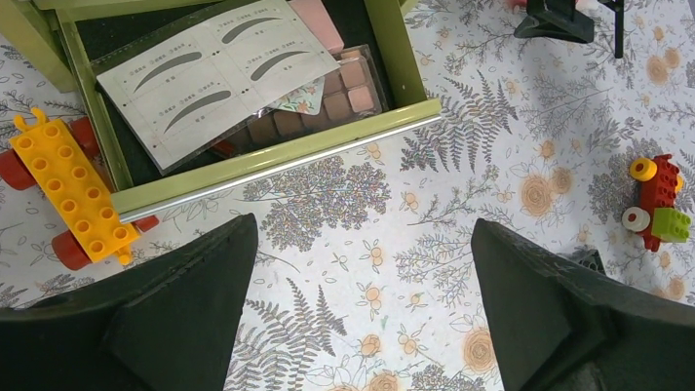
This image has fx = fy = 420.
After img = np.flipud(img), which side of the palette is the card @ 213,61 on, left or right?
left
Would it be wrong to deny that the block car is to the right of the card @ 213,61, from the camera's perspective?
no
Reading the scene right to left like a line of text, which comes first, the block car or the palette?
the palette
